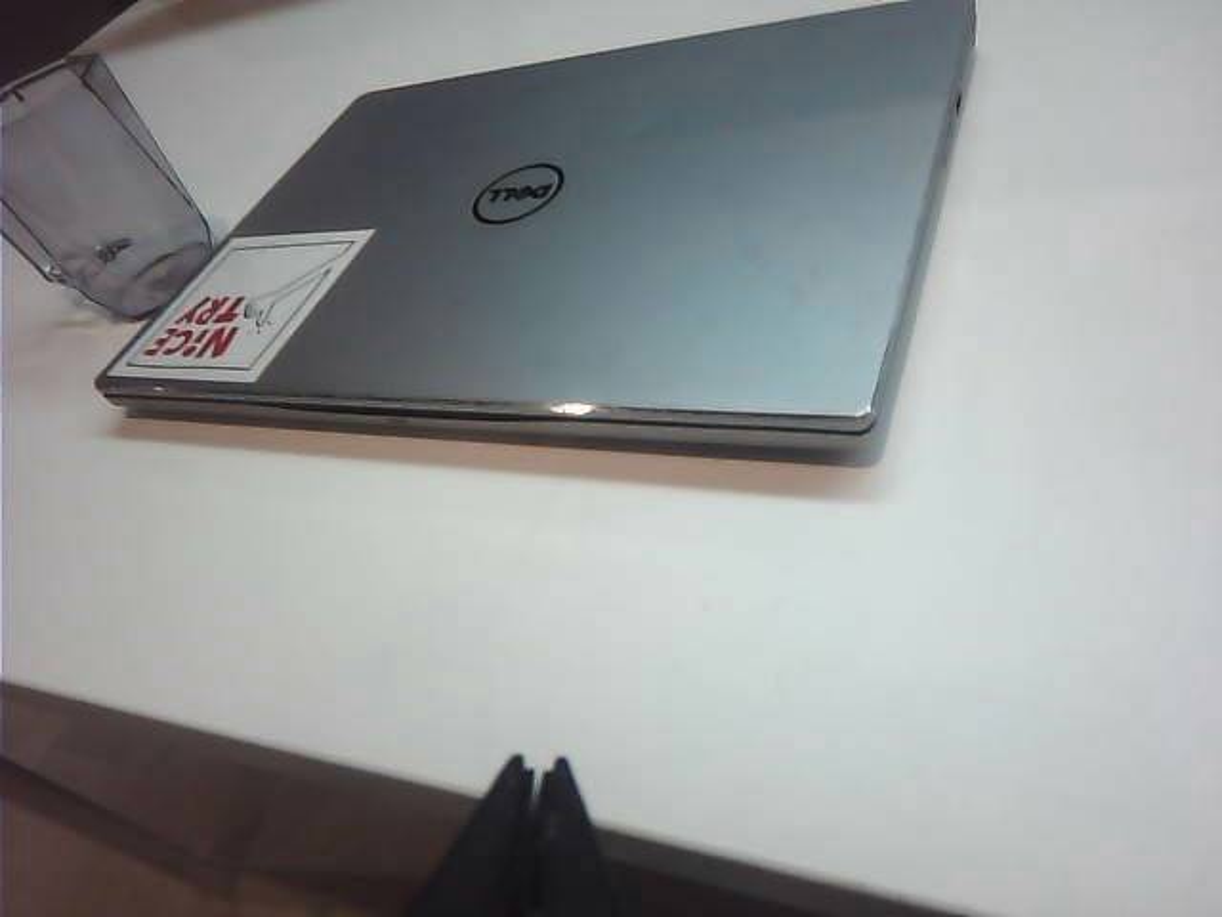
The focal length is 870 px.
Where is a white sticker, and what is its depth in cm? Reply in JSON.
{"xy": [226, 325], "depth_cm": 36.1}
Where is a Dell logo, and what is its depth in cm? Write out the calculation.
Location: (516, 195)
Endpoints: (474, 215), (561, 172)
Size in pixels = √((561 - 474)² + (215 - 172)²) = 97 px
Physical size ≈ 4.0 cm
Depth = focal length · physical size / size in pixels = 870 · 4.0 / 97 = 35.9 cm
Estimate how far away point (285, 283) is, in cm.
36.9
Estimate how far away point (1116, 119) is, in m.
0.30
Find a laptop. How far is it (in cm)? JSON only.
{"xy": [652, 247], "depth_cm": 30.1}
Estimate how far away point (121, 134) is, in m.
0.39
